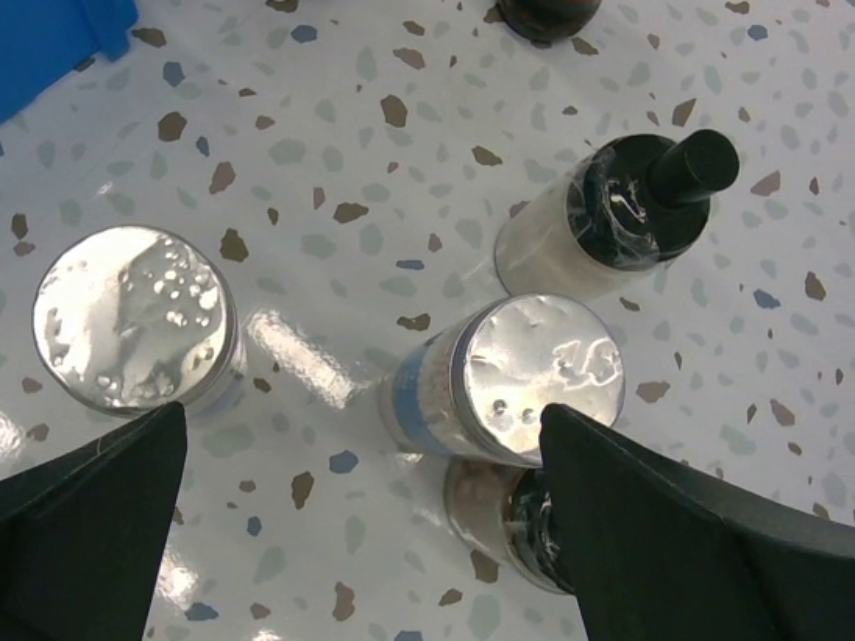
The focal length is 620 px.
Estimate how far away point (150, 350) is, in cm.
18.0
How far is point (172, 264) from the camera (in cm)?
18.5
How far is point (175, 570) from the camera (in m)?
0.31
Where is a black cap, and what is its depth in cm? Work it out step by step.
Location: (701, 164)
Edges: (678, 144), (705, 197)
Size in pixels = √((705 − 678)² + (197 − 144)²) = 59 px
Real size ≈ 2.3 cm
Distance from the camera = focal length × real size ÷ size in pixels = 620 × 2.3 ÷ 59 = 24.2 cm
